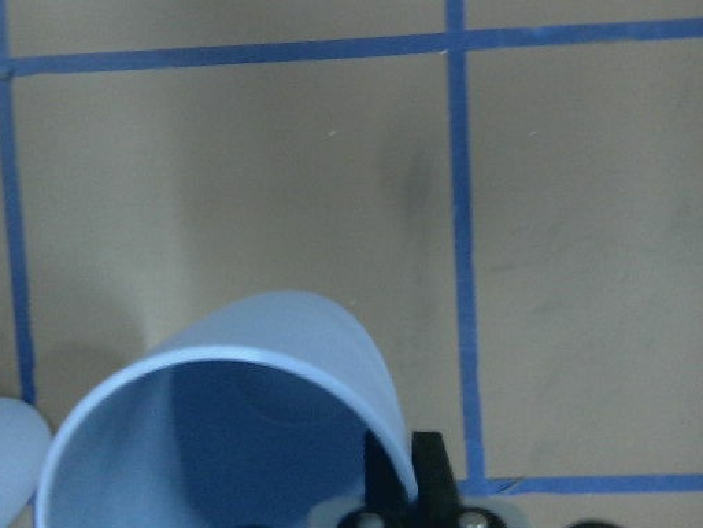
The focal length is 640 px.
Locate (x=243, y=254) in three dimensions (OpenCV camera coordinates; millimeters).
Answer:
(-58, -5, 342)

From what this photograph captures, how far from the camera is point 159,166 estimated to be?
340 mm

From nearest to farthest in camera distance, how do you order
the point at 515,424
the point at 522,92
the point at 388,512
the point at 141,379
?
the point at 388,512, the point at 141,379, the point at 522,92, the point at 515,424

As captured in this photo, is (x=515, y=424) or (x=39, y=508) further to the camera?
(x=515, y=424)

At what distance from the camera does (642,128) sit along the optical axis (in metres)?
0.321

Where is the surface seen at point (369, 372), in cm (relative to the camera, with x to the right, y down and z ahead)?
(0.5, 3.2, 19.1)

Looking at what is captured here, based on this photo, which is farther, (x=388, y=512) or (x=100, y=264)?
(x=100, y=264)

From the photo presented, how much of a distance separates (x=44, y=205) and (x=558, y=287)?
279mm

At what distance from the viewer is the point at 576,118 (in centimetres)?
32.3

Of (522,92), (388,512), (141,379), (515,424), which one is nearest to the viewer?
(388,512)

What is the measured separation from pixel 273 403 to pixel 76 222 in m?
0.181

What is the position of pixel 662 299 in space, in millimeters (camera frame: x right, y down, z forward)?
(162, 18, 331)

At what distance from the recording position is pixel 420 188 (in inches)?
13.08

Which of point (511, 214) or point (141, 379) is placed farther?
point (511, 214)

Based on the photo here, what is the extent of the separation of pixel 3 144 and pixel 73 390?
0.140 meters

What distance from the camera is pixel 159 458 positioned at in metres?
0.182

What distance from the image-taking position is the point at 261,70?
13.00 inches

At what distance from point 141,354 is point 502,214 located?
0.685 feet

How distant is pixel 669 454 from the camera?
0.340 metres

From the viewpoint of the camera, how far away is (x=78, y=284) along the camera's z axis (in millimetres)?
350

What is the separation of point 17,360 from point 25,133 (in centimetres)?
12.5

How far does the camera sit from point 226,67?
0.331 meters

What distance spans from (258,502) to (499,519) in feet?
0.321
